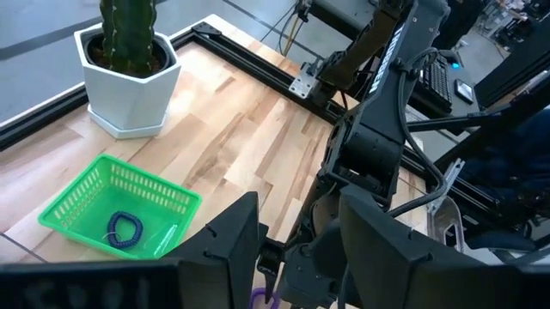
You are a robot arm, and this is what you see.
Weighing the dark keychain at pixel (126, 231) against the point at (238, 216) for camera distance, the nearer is the point at (238, 216).
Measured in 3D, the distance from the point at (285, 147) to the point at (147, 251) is fourteen inches.
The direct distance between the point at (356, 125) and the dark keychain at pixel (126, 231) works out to thirteen inches.
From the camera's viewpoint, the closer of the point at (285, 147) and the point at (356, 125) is the point at (356, 125).
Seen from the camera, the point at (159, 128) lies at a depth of nineteen inches.
